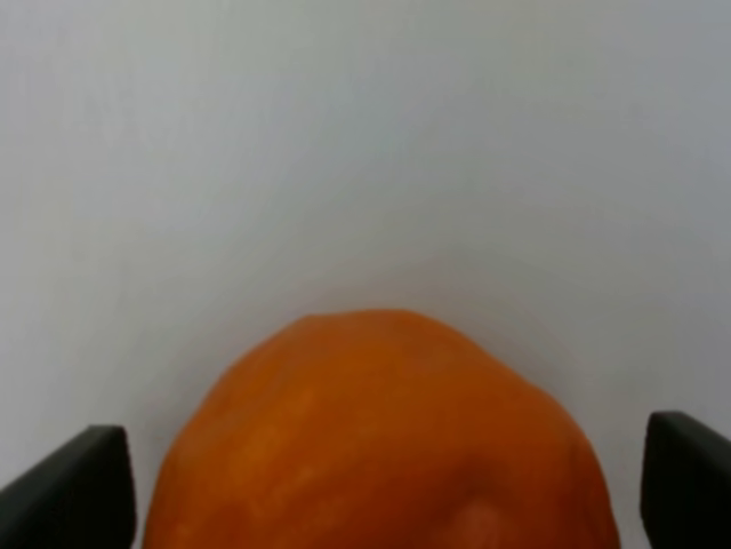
Question: How far is the round orange fruit @ x=377, y=439 from my fingertips? [millimetres] A rough figure will do. Tell me briefly.
Answer: Close to 31 mm.

